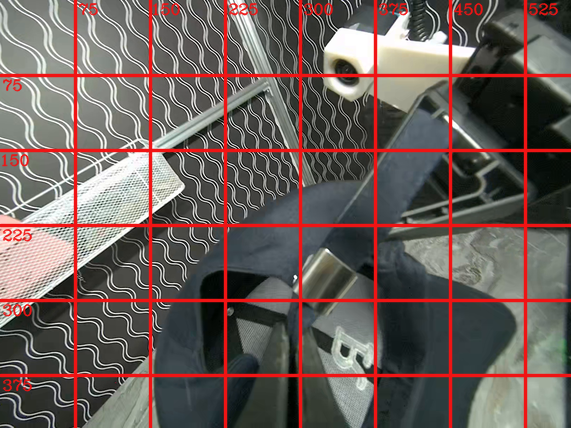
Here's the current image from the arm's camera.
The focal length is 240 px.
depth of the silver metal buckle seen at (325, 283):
10 centimetres
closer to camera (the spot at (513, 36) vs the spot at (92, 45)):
the spot at (513, 36)
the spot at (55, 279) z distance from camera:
41 centimetres
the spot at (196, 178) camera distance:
68 centimetres
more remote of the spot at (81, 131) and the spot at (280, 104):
the spot at (280, 104)
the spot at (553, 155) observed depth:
9 centimetres
